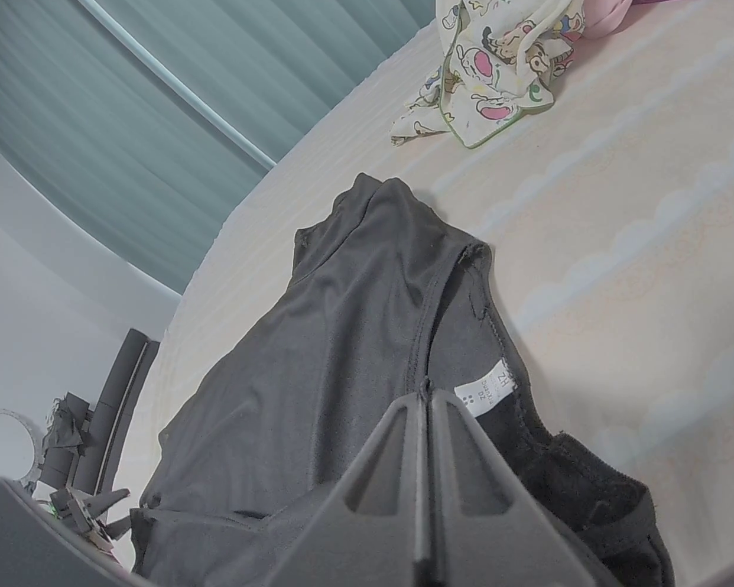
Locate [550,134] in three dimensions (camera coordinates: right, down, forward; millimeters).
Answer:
(137, -117, 184)

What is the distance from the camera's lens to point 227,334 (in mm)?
498

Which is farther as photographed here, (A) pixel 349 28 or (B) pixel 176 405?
(A) pixel 349 28

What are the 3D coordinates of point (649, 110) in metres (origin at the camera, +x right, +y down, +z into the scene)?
(0.181, -0.112, 0.122)

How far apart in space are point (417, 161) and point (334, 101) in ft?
4.496

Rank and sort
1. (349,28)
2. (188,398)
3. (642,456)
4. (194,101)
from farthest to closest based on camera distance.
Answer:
(194,101)
(349,28)
(188,398)
(642,456)

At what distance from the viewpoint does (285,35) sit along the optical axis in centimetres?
112.4

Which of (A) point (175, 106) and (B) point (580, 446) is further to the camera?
(A) point (175, 106)

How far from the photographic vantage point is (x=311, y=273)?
33.2 centimetres

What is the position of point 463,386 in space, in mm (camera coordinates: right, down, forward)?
(47, 49, 151)

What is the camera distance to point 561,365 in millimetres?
121

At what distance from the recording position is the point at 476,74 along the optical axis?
0.802 feet

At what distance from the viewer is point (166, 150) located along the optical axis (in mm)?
1547

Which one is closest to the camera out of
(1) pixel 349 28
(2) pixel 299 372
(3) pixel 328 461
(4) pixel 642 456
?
(4) pixel 642 456

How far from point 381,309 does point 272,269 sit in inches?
12.33

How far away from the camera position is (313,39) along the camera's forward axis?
3.753 ft

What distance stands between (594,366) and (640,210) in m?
0.085

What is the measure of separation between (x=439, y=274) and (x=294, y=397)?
164mm

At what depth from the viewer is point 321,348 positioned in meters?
0.264

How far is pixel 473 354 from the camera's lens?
0.514ft

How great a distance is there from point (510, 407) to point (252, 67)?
1.719 metres

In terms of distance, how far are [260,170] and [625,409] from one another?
1904 millimetres

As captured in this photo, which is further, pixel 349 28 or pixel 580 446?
pixel 349 28
